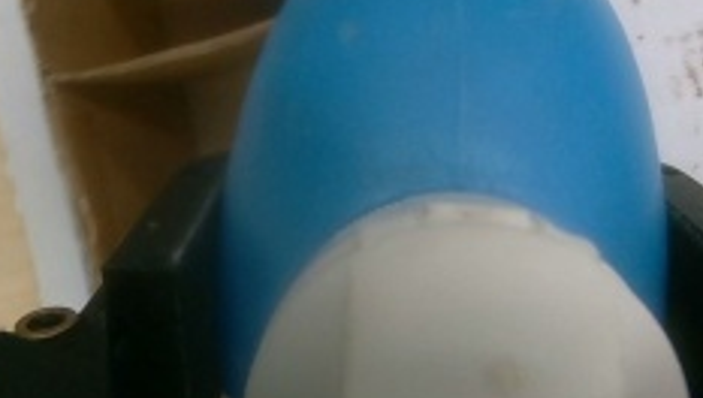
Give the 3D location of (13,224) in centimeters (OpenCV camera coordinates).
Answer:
(-23.1, 1.7, 45.0)

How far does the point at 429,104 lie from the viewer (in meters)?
0.074

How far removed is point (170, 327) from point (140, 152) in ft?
0.844

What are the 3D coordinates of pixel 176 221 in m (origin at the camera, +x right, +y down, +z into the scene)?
(-0.022, 0.003, 0.081)

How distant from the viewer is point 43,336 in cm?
7.0

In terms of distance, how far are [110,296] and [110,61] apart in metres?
0.258

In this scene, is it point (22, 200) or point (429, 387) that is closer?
point (429, 387)

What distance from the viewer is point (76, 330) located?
0.071 metres

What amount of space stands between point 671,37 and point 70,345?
0.397m

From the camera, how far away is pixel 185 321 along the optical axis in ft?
0.249

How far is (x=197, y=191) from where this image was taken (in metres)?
0.089

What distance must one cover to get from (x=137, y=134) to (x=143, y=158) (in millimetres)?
12

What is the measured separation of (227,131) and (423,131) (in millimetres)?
336

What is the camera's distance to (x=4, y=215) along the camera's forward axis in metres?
0.449

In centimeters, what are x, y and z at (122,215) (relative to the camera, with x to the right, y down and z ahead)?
(-9.9, 0.7, 28.6)

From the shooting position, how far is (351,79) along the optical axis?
0.254ft

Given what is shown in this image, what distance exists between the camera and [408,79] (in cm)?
7.5

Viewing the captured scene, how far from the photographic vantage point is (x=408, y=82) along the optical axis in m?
0.075

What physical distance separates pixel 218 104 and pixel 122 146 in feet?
0.341
